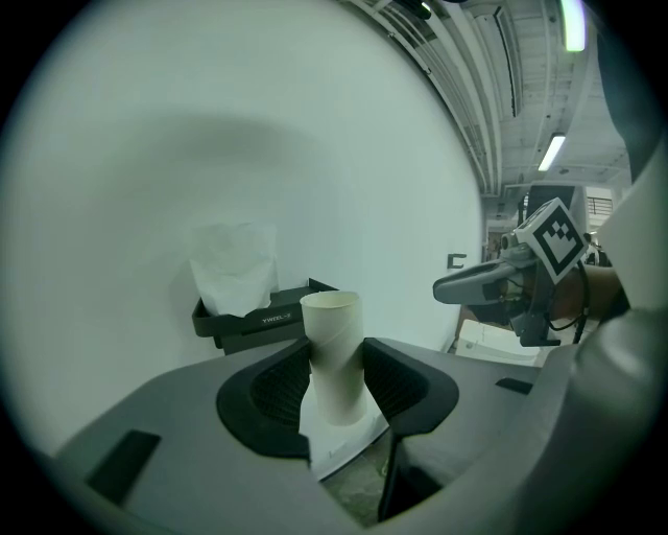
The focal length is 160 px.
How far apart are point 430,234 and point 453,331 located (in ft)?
4.688

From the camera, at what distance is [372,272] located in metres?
0.410

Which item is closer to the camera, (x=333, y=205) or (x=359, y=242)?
(x=333, y=205)

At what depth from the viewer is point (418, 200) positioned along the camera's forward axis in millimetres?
559

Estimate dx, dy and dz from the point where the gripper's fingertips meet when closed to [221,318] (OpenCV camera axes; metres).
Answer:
(-0.115, -0.004, 0.017)

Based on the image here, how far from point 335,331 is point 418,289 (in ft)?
2.092

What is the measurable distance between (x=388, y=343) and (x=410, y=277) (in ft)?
1.758

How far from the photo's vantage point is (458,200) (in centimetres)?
108.4

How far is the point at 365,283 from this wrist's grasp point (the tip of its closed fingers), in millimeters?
298

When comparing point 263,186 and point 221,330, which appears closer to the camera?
point 221,330

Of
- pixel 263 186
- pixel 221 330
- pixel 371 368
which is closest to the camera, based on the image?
pixel 371 368

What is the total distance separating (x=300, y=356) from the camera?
0.267 ft

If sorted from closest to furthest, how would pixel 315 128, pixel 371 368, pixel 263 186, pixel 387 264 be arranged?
pixel 371 368, pixel 263 186, pixel 315 128, pixel 387 264

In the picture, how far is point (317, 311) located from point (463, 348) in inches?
58.15

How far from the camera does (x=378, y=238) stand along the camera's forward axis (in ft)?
1.358

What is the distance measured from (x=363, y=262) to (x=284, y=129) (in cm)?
33.0

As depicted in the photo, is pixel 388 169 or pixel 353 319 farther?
pixel 388 169

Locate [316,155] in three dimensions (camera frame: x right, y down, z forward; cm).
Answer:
(-3.4, -21.7, 27.0)

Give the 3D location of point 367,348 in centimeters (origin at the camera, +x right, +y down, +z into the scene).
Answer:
(2.1, 5.2, 9.1)

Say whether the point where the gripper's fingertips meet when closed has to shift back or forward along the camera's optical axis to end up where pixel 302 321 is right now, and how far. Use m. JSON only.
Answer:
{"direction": "forward", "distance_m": 0.073}

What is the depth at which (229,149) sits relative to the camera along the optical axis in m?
0.176

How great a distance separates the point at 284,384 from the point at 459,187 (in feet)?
5.767

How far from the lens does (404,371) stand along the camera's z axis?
2.35 inches

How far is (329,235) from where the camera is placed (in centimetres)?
31.2

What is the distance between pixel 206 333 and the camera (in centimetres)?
11.9

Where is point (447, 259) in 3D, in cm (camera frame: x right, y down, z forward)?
(72.7, -3.9, 88.8)

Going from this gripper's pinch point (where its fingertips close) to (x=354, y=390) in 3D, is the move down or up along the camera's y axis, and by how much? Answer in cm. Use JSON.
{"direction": "down", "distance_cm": 3.5}
